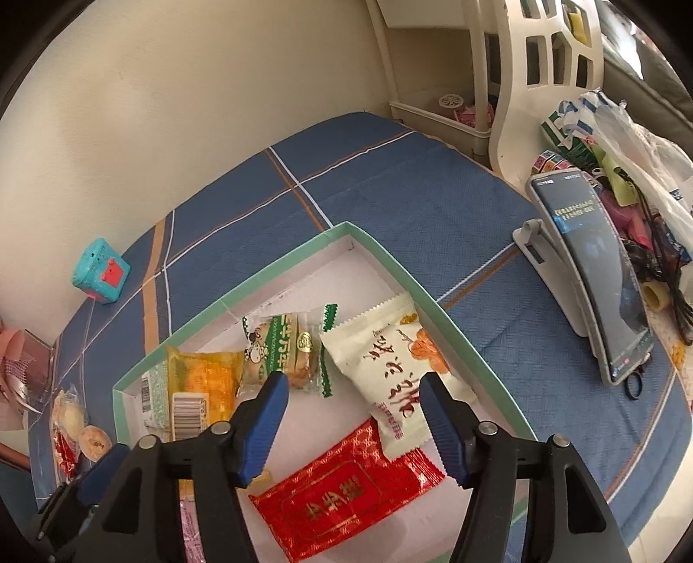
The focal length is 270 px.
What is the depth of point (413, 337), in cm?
15.2
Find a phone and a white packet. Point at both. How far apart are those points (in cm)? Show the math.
Phone: at (557, 200), depth ~ 13.6 cm
White packet: at (383, 351), depth ~ 15.2 cm
Difference across the image ~ 16.2 cm
Depth difference = 15.2 - 13.6 = 1.6 cm
Distance = sqrt(difference across the image**2 + depth difference**2) = sqrt(16.2**2 + 1.6**2) = 16.3 cm
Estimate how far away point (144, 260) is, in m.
0.318
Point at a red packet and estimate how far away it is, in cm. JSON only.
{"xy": [347, 489], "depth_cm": 12.5}
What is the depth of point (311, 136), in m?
0.366
